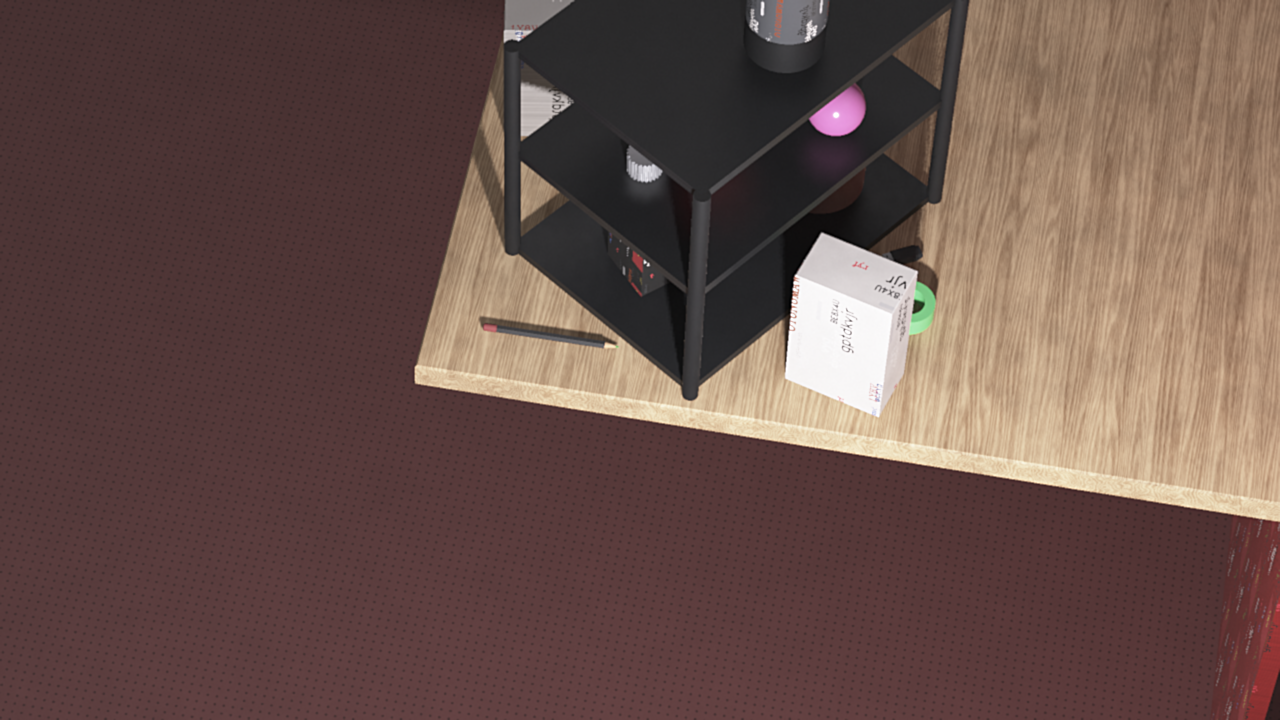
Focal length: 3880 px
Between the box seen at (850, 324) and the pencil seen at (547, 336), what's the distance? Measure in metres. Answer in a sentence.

I'd say 0.32 m.

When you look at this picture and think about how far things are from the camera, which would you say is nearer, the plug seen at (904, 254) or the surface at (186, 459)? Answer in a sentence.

The plug seen at (904, 254) is the nearer one.

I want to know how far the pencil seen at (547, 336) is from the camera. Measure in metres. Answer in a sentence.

The depth is 3.76 m.

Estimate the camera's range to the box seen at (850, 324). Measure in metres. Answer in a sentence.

It's 3.63 m away.

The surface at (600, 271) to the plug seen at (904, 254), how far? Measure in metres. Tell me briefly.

roughly 0.30 m

